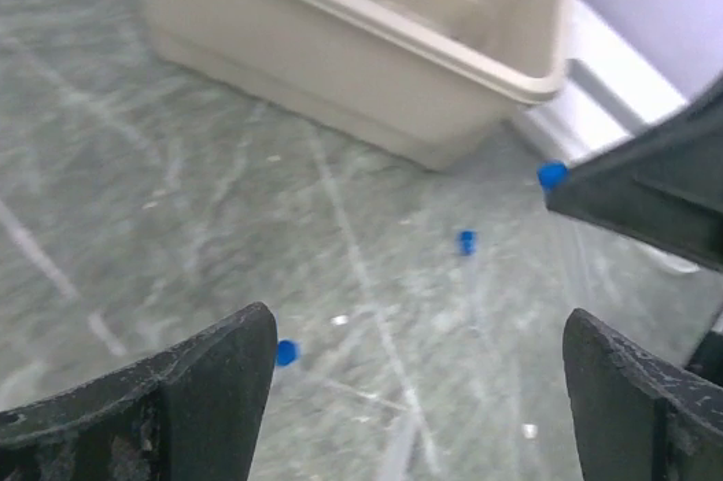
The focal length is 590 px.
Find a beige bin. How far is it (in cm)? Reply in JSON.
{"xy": [405, 56], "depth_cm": 36.2}
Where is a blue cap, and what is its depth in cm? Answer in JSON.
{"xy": [553, 170], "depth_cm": 25.9}
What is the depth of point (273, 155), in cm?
43.8
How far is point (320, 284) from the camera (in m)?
0.412
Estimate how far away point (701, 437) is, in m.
0.072
